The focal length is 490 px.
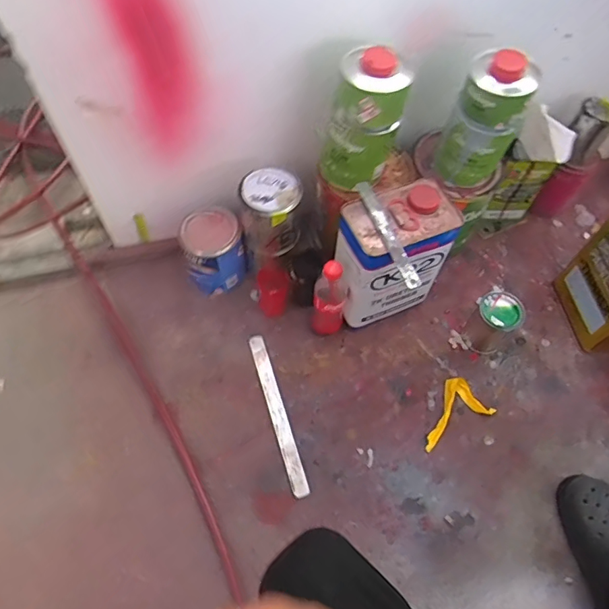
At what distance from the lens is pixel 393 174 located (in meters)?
0.850

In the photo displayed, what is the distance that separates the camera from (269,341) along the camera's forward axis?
903 mm

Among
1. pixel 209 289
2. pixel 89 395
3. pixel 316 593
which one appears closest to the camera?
pixel 316 593

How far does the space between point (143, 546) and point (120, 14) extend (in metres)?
0.744

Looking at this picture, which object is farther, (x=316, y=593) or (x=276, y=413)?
(x=276, y=413)

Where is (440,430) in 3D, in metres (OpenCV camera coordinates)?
(0.232, 0.215, 0.833)

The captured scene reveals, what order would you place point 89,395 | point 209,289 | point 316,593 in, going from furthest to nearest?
point 209,289 > point 89,395 > point 316,593

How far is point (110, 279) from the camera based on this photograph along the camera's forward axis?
99.1 cm

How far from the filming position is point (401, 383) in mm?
875

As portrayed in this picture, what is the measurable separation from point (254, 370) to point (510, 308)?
0.462 metres

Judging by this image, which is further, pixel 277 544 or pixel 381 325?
pixel 381 325

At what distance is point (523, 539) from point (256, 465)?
1.428ft

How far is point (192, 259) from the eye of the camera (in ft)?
2.841

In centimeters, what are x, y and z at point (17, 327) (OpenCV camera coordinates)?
(-52.7, 4.2, 90.3)

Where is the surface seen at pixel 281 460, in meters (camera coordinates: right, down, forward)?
(-0.038, 0.255, 0.804)

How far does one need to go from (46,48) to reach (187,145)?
0.244m

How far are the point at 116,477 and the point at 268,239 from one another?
458 millimetres

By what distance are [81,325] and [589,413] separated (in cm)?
92.5

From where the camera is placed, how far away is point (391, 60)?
2.271ft

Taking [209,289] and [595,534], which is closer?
[595,534]

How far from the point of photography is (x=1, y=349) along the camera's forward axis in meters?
0.883

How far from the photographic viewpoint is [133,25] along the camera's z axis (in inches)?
25.13

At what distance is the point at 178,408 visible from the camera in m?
0.831
